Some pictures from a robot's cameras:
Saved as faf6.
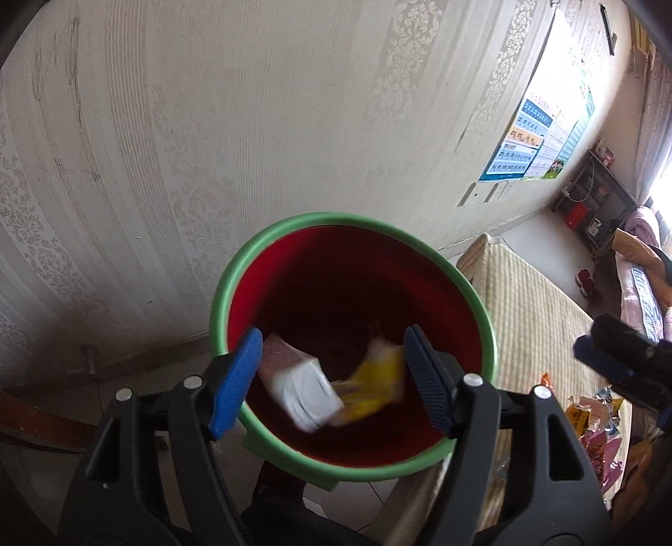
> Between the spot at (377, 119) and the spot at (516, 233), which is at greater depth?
the spot at (516, 233)
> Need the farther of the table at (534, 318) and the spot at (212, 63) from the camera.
the table at (534, 318)
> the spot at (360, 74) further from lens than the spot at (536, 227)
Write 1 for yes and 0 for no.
0
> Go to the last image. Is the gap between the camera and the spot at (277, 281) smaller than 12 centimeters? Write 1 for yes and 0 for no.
0
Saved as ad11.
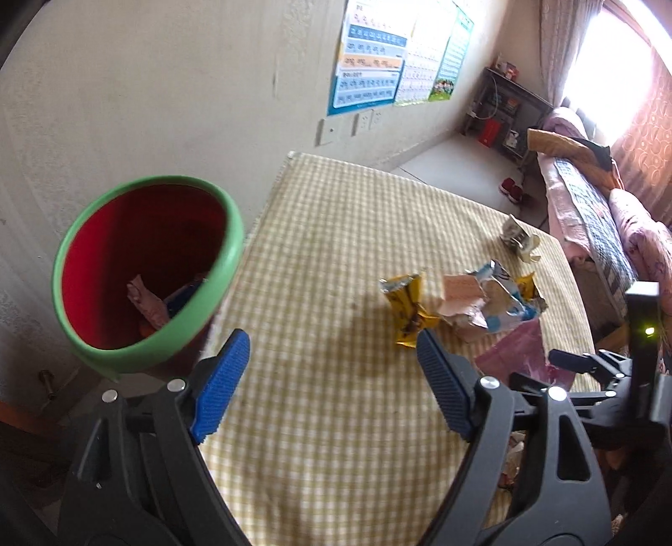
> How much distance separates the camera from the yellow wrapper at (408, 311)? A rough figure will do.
22 centimeters
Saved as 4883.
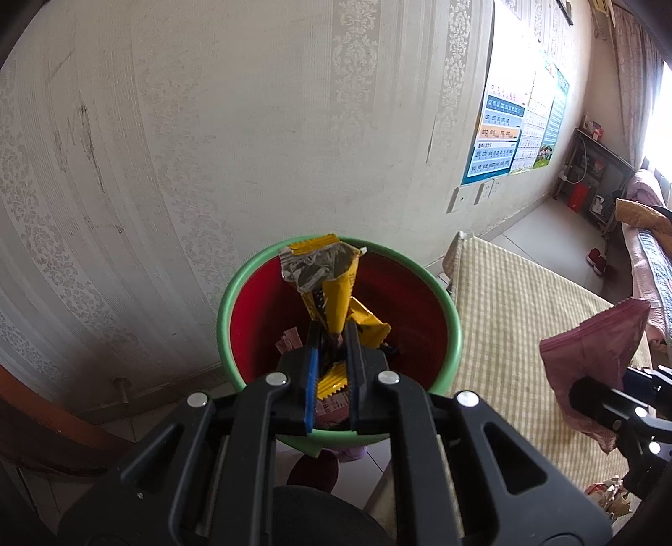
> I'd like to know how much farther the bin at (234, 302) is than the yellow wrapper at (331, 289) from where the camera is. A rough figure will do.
16 centimeters
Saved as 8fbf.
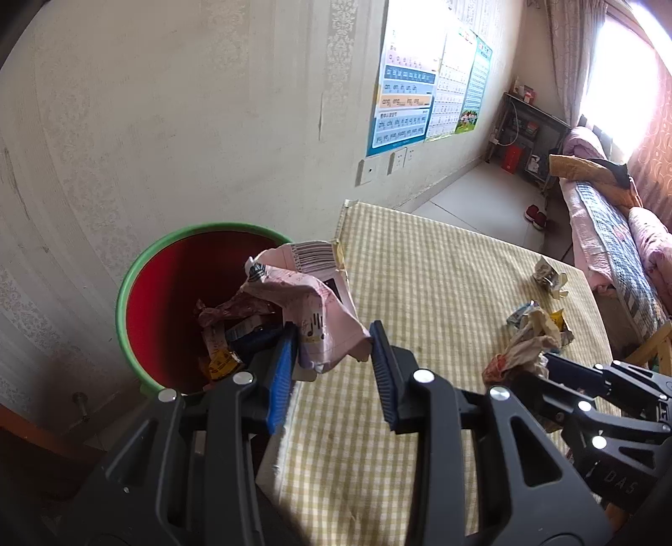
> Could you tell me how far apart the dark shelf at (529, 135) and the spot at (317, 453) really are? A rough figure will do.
279 centimeters
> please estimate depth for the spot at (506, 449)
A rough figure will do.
4 centimeters
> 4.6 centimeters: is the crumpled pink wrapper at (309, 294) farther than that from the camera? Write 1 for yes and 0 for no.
1
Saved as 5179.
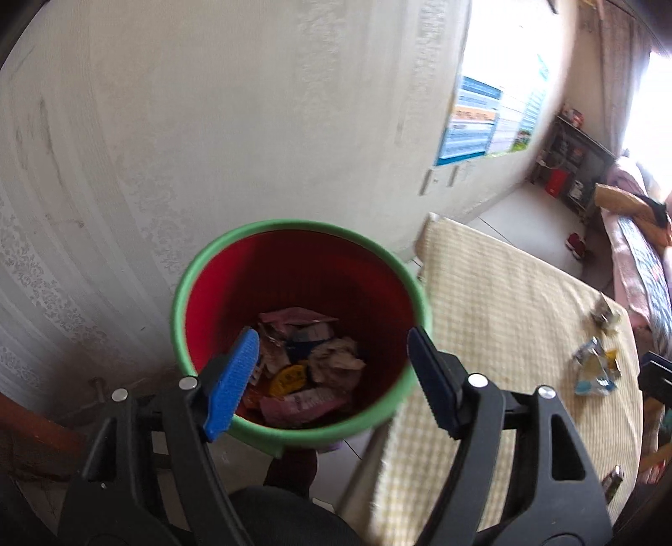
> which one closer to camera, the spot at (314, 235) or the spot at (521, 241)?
the spot at (314, 235)
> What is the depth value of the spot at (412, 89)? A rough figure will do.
42 centimeters
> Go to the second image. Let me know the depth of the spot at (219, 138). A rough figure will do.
44 centimeters
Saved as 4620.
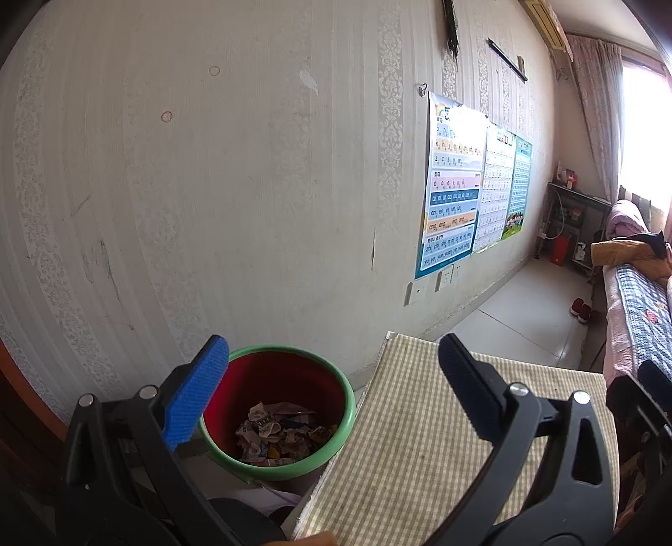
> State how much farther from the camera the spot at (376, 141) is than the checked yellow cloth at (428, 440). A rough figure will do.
25 centimeters
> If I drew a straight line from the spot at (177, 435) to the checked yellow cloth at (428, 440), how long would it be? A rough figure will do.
36 centimeters
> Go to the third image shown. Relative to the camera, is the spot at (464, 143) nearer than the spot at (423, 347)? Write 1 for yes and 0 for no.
0
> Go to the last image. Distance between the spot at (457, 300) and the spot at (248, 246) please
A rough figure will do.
100 centimeters
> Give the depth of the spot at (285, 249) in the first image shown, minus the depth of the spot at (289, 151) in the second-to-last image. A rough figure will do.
-12 centimeters
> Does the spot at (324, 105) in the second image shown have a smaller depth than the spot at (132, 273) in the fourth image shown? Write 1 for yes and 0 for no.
0
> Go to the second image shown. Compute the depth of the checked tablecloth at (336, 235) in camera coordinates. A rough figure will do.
29 centimeters
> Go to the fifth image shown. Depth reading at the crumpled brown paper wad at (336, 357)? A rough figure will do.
33 centimeters
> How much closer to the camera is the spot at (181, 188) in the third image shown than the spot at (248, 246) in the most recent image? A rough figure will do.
18 centimeters
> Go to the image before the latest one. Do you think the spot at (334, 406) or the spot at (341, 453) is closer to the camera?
the spot at (334, 406)
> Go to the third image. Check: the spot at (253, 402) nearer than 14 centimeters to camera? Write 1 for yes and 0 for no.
1
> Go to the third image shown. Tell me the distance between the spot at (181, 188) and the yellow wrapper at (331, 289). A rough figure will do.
31 centimeters
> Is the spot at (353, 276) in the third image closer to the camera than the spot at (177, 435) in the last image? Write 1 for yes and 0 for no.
0
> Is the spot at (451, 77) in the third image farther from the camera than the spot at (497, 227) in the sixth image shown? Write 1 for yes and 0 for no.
0
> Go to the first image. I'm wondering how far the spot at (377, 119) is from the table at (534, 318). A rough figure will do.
35 centimeters
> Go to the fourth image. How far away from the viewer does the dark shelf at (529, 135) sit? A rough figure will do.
171 centimeters
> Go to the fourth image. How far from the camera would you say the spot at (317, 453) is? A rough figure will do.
18 centimeters
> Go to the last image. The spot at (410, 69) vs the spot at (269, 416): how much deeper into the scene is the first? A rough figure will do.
8 centimeters
